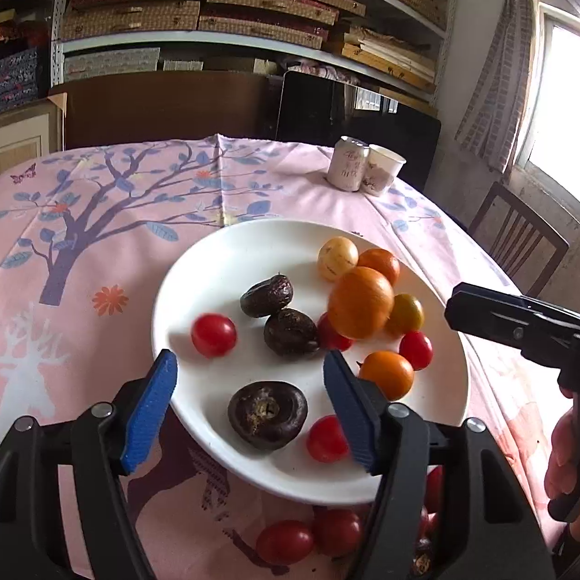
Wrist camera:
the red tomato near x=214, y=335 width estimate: 3.0 cm
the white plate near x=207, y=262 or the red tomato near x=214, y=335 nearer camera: the red tomato
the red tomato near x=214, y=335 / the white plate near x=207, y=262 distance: 7.6 cm
